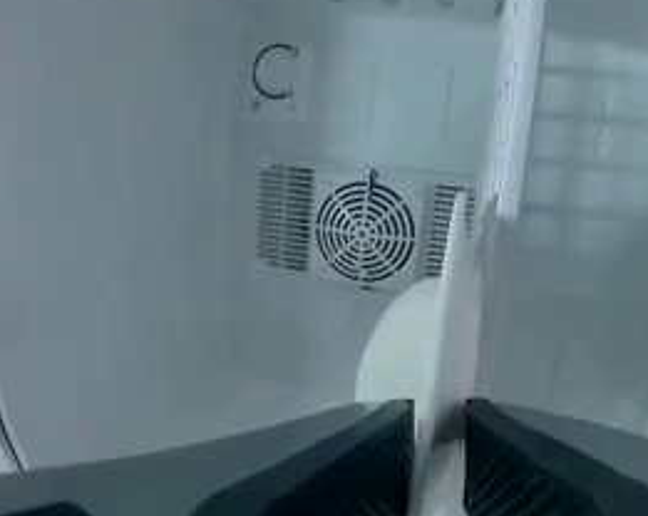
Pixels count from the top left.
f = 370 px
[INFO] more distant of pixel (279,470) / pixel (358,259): Pixel (358,259)
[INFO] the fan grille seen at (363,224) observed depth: 29.3 cm
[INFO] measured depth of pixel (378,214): 28.8 cm
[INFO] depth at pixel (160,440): 30.3 cm
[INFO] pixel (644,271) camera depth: 22.7 cm
